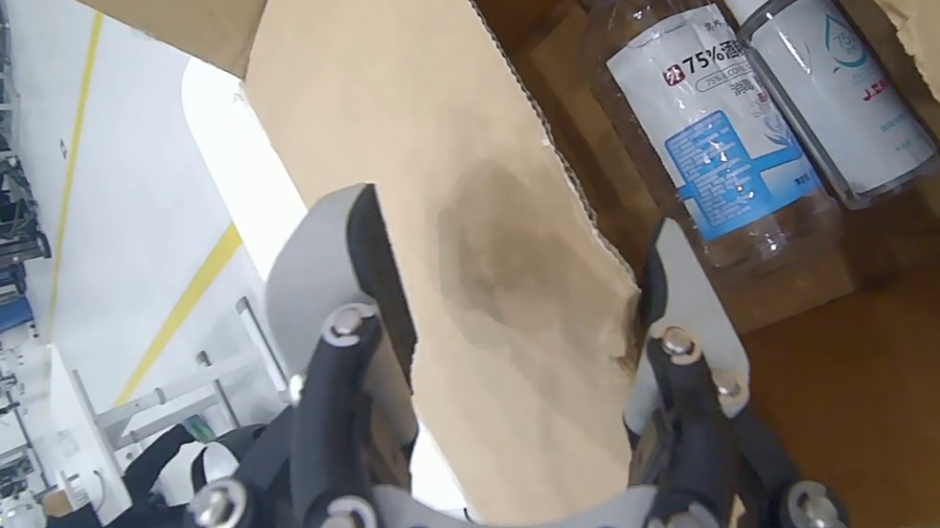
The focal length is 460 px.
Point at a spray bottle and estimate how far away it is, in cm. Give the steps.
Pixel: (843, 92)
Endpoints: (765, 86), (854, 25)
Size in the image = sqrt((854 - 765)^2 + (86 - 25)^2) = 108 px
Actual size ≈ 4.2 cm
Distance from the camera = focal length * actual size / size in the image = 460 * 4.2 / 108 = 17.9 cm
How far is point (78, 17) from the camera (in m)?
2.221
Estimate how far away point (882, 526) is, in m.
0.101
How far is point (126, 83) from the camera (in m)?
2.055
